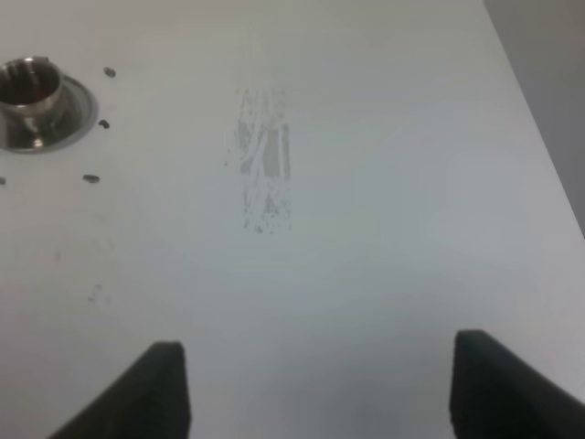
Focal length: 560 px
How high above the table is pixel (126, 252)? 0.0 inches
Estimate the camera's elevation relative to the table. 13.8 inches
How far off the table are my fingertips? 9.3 inches
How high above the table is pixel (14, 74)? 1.3 inches
